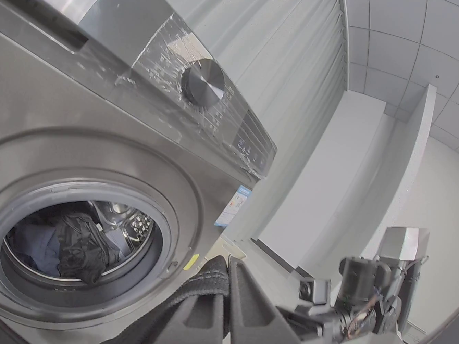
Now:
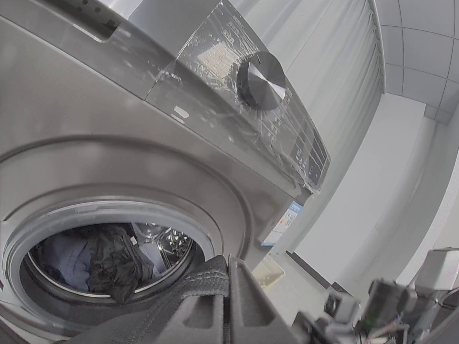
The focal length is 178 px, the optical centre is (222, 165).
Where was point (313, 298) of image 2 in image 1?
[278, 281]
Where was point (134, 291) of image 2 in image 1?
[102, 274]
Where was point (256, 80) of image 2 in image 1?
[197, 82]
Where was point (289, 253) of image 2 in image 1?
[254, 239]
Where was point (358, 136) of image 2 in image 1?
[318, 129]
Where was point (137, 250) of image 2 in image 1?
[103, 236]
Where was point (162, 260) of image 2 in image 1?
[128, 246]
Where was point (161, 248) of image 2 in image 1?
[126, 235]
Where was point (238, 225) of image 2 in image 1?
[191, 205]
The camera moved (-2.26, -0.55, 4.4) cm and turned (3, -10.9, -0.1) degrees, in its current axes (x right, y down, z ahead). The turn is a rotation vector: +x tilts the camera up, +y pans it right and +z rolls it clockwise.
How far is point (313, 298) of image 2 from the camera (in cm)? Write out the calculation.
Match in image 1: (278, 281)
Lens distortion: too large to triangulate
Depth ~ 141.8 cm
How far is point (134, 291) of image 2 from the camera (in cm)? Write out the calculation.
Match in image 1: (102, 274)
Lens distortion: too large to triangulate
Depth ~ 32.5 cm
